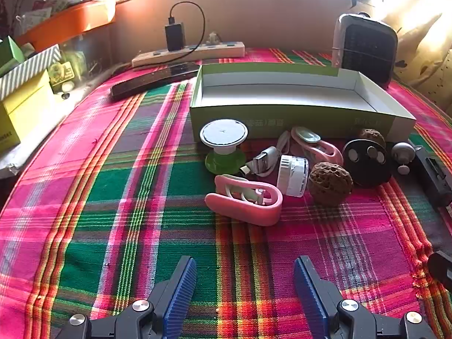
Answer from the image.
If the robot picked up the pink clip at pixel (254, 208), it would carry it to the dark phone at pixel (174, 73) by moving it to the left in the frame.
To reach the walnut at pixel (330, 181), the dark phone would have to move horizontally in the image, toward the right.
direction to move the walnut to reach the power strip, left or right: left
